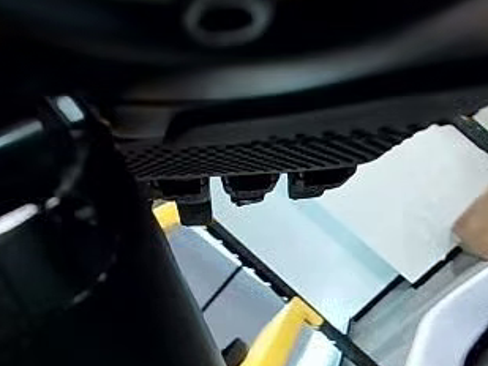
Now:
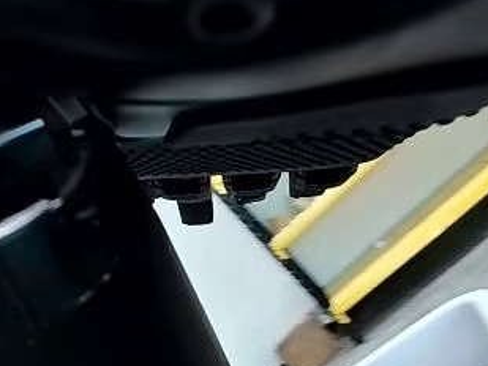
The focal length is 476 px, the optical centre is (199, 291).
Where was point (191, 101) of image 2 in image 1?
on the gripper
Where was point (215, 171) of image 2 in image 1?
on the gripper
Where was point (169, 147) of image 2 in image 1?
on the gripper
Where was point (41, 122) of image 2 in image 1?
on the gripper
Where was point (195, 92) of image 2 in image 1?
on the gripper
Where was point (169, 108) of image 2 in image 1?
on the gripper
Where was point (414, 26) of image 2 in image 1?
on the gripper
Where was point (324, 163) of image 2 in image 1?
on the gripper
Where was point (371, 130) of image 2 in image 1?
on the gripper
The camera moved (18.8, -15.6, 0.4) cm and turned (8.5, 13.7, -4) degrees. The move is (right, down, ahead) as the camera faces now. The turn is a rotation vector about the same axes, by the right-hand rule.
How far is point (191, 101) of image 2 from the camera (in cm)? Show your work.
In image 1: it moves with the camera, so can't triangulate
Depth by eye ~ 6.3 cm
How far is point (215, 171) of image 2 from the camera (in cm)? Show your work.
In image 1: it moves with the camera, so can't triangulate
Depth by eye ~ 8.4 cm
